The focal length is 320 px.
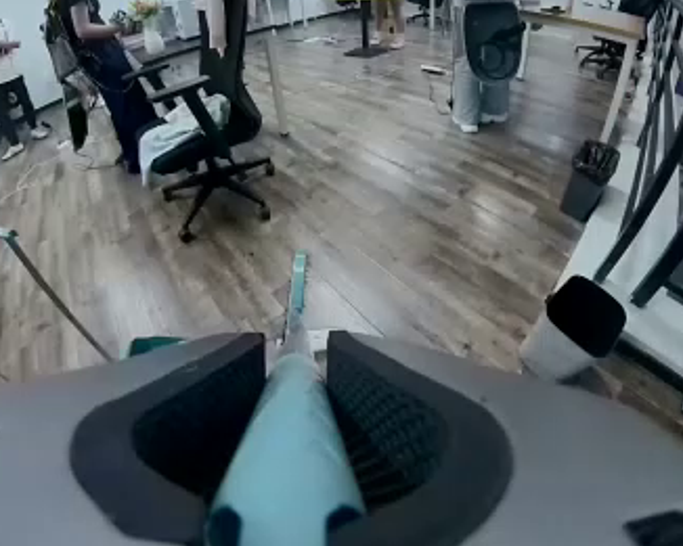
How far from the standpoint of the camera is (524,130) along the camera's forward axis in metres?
1.881

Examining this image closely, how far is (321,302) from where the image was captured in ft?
3.988

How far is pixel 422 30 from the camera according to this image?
12.433 feet

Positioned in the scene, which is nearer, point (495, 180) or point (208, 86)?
point (208, 86)

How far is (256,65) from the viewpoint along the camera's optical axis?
10.512 ft

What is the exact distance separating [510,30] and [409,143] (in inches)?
34.54

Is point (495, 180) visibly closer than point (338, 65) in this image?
Yes

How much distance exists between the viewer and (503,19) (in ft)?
4.055

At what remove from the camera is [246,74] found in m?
3.019

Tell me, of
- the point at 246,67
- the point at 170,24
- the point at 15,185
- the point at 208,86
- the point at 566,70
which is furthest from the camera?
the point at 246,67

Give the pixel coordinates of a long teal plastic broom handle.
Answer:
(283,496)

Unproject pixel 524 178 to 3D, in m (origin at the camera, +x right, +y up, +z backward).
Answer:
(1.013, 0.458, -1.586)

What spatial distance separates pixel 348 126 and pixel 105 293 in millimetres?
1785

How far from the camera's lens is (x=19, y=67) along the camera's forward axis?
7.878ft

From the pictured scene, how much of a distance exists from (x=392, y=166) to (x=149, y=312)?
1.421 m

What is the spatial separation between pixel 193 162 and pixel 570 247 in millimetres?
1671

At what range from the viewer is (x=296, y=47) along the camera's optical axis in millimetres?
3624

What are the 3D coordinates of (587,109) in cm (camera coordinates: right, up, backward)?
(205.6, 116.0, -204.6)
